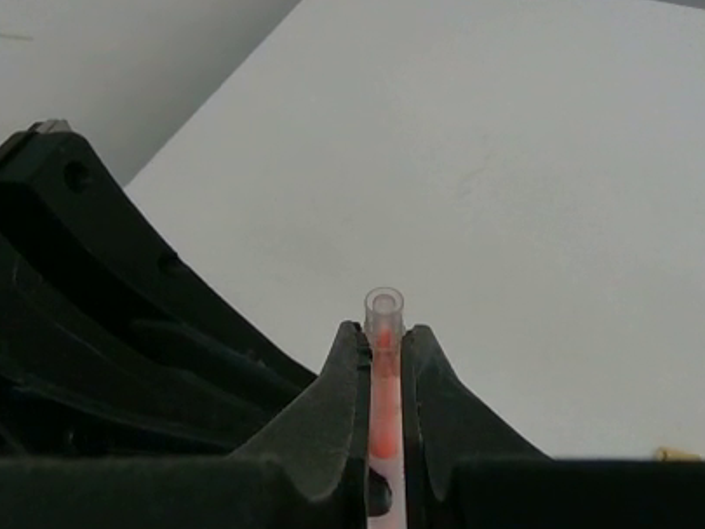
Prompt: Which one is less deep in the scene, the spot at column 317, row 366 or the spot at column 345, row 140?
Response: spot at column 317, row 366

Prompt: What depth would a depth sensor at the camera report for the spot at column 679, row 154, in meters? Digits only.
Response: 0.458

Prompt: between the spot at column 658, row 33 and the spot at column 53, row 456 which is further from camera
Response: spot at column 658, row 33

Prompt: How much distance separates the camera from the spot at column 242, row 100, in meters? Digits only.
Response: 0.721

Prompt: Tell me the distance from the viewpoint to the spot at column 140, row 378. In meters, please. Digits only.
Response: 0.161

